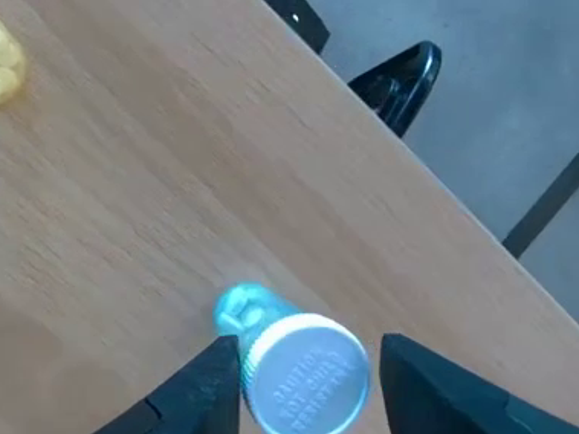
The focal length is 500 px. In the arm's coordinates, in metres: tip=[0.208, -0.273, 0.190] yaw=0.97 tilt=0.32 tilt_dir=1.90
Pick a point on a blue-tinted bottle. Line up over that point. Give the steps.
Blue-tinted bottle: pixel (304, 381)
Going straight down, the gripper lands at: (319, 354)
Error right in the image ~ -0.007 m
Error up in the image ~ -0.001 m
Image right, in the arm's axes = (cos(yaw), sin(yaw)) = (cos(0.97), sin(0.97)) = (0.565, 0.825)
Image up, in the arm's axes = (-sin(yaw), cos(yaw)) = (-0.825, 0.565)
Move = error right * image right + error up * image up = -0.007 * (0.565, 0.825) + (-0.001) * (-0.825, 0.565) = (-0.003, -0.006) m
Goal = tip + move = (0.208, -0.273) + (-0.003, -0.006) = (0.205, -0.279) m
Distance to move = sqrt((-0.003)**2 + (-0.006)**2) = 0.007 m
Lined up to begin with (within 0.02 m)? 0.007 < 0.02, so yes
